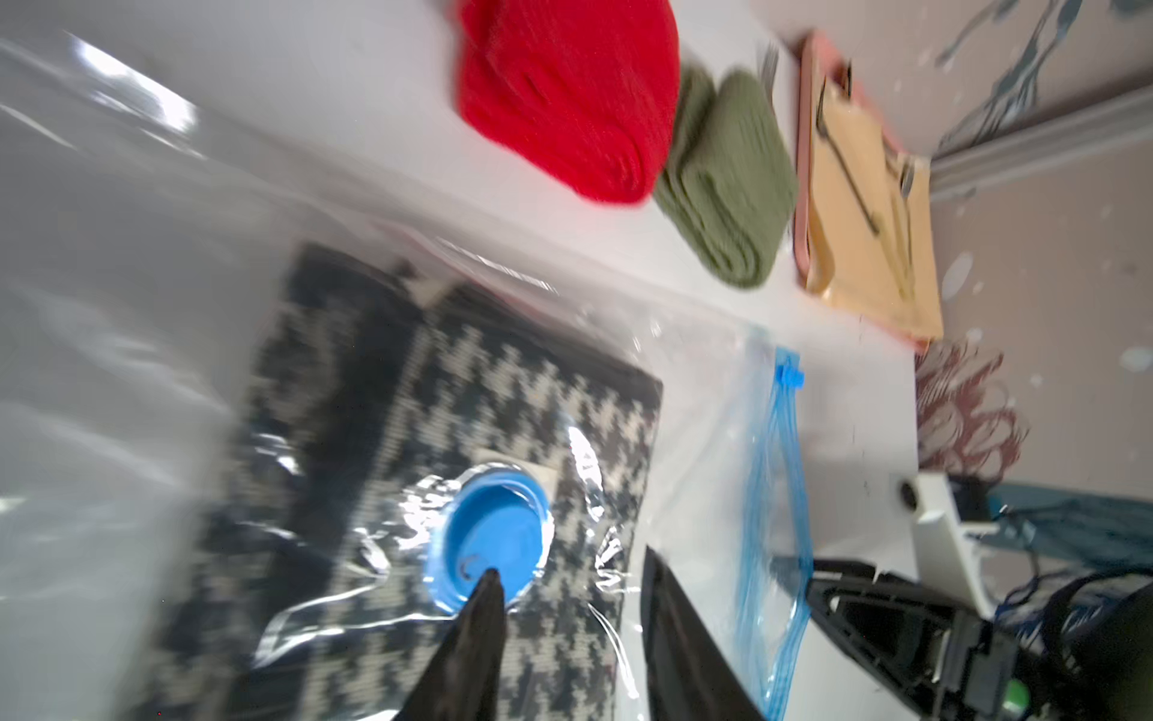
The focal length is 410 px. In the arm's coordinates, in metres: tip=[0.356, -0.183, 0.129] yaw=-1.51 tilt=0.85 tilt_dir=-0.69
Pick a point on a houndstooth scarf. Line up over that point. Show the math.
Houndstooth scarf: at (499, 386)
Where the gripper would land: (459, 516)
Error right in the image ≈ 0.015 m
Error up in the image ≈ 0.045 m
Image right, in the arm's axes = (cos(yaw), sin(yaw)) = (cos(-1.51), sin(-1.51)) = (0.061, -0.998)
Image up, in the arm's axes = (-sin(yaw), cos(yaw)) = (0.998, 0.061)
Move = error right × image right + error up × image up = 0.015 × (0.061, -0.998) + 0.045 × (0.998, 0.061) = (0.046, -0.012) m
Target = tip + move = (0.356, -0.183) + (0.046, -0.012) = (0.402, -0.195) m
Length of the move = √(0.046² + (-0.012)²) = 0.048 m
Lined up to begin with (within 0.02 m)? 0.048 ≥ 0.02, so no
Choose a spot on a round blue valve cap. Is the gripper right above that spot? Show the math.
Round blue valve cap: at (493, 537)
Where the gripper would land: (459, 516)
Error right in the image ≈ 0.013 m
Error up in the image ≈ -0.009 m
Image right, in the arm's axes = (cos(yaw), sin(yaw)) = (cos(-1.51), sin(-1.51)) = (0.061, -0.998)
Image up, in the arm's axes = (-sin(yaw), cos(yaw)) = (0.998, 0.061)
Move = error right × image right + error up × image up = 0.013 × (0.061, -0.998) + (-0.009) × (0.998, 0.061) = (-0.008, -0.014) m
Target = tip + move = (0.356, -0.183) + (-0.008, -0.014) = (0.348, -0.197) m
Length of the move = √((-0.008)² + (-0.014)²) = 0.016 m
Lined up (within 0.02 m)? 0.016 < 0.02, so yes
